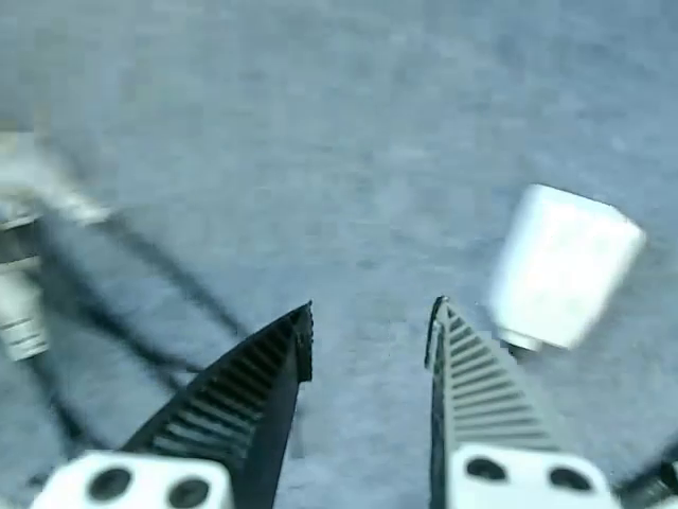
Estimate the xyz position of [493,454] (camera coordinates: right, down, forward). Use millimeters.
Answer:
(25, 31, 77)

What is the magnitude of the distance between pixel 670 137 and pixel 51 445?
0.287 metres

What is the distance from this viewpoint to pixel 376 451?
208 millimetres

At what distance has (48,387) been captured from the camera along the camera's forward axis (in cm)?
21.9

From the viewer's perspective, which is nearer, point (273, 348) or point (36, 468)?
point (273, 348)

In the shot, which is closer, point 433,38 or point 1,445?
point 433,38

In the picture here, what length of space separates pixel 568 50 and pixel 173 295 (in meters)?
0.165

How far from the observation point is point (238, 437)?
8.7cm

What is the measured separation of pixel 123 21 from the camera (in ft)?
0.520

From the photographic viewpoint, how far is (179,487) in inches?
2.87

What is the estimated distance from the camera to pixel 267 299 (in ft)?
0.623

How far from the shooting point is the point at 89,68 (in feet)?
0.544

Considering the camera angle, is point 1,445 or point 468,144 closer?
point 468,144

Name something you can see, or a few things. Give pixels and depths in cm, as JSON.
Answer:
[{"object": "white block", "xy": [561, 265], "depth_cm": 15.4}]

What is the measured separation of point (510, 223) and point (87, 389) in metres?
0.194

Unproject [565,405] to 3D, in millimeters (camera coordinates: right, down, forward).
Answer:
(88, 57, 186)

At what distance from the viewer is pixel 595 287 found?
0.506 feet
